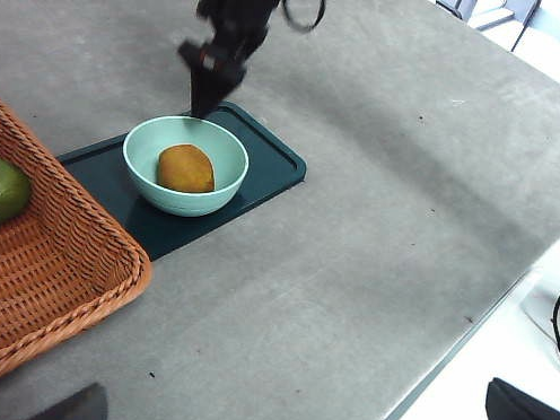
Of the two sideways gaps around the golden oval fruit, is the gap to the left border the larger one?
No
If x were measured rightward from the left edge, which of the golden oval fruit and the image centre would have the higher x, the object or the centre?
The centre
